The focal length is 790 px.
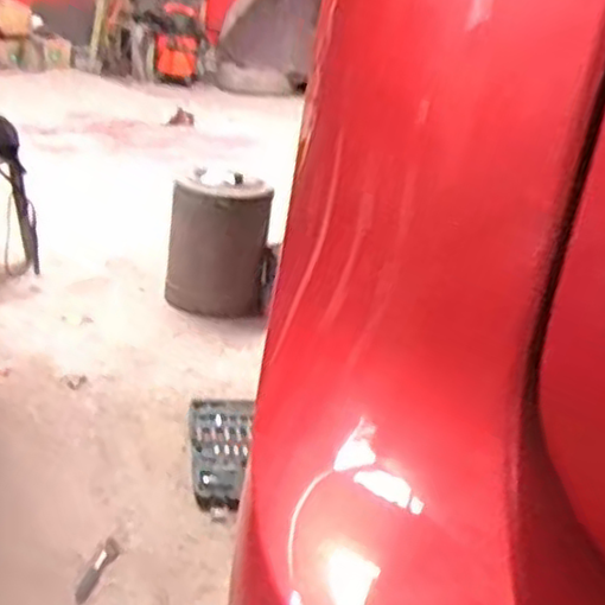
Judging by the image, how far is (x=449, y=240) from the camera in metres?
0.513

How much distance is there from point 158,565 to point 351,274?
1.051 metres

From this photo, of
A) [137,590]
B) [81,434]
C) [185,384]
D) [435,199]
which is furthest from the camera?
[185,384]

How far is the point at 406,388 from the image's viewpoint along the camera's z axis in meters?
0.541

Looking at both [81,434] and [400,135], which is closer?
[400,135]

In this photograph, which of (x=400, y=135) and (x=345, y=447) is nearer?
(x=400, y=135)

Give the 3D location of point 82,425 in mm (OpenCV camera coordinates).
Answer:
(-526, 293, 1823)

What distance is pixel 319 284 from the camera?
0.459 m

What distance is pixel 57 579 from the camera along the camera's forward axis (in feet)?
4.196

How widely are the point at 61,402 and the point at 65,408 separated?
27 millimetres

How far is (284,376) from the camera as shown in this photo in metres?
0.456

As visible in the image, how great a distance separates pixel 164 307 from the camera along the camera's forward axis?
8.336 ft

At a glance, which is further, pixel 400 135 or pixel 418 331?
pixel 418 331

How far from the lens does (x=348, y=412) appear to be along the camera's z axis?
51.4cm

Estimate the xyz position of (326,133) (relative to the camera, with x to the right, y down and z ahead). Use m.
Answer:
(0.011, -0.086, 0.423)

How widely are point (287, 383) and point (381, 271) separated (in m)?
0.091

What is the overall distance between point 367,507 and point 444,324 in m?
0.137

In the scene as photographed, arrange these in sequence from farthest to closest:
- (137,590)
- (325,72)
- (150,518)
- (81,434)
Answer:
(81,434)
(150,518)
(137,590)
(325,72)

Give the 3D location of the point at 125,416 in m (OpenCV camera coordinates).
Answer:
(-0.442, 0.285, 1.915)

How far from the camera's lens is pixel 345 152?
1.393 feet

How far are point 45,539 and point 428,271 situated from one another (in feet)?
3.643

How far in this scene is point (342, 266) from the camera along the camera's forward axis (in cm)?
46.2

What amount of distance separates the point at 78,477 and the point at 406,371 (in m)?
1.227
